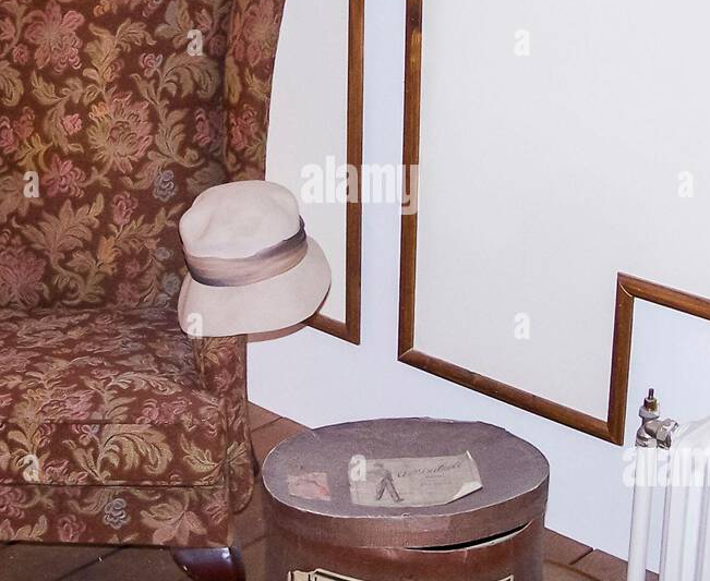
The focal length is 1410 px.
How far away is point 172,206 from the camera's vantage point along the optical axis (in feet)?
9.42

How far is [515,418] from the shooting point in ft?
9.89

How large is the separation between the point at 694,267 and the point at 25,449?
1.23 meters

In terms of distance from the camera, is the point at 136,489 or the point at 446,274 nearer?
the point at 136,489

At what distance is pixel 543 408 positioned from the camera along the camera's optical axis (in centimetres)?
291

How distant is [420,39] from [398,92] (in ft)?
0.49

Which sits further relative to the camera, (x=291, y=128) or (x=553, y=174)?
(x=291, y=128)

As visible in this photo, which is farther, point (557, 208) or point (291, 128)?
point (291, 128)

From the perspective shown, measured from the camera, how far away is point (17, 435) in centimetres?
241

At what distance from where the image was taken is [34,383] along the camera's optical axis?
2.47 m

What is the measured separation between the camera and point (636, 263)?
267 centimetres

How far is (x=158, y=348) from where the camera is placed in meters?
2.64

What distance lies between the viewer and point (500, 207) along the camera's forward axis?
2893mm

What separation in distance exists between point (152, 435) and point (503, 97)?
1.00m

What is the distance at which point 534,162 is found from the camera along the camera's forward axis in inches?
110

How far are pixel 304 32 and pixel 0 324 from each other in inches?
39.1

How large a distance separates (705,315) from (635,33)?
0.53 m

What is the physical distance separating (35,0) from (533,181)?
1.07m

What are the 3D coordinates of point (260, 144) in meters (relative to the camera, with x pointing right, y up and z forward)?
(-0.19, 0.29, 2.75)

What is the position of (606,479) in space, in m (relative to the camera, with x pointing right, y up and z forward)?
(0.51, -0.38, 2.87)

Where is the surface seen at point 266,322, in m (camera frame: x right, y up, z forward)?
(-0.13, -0.05, 2.07)
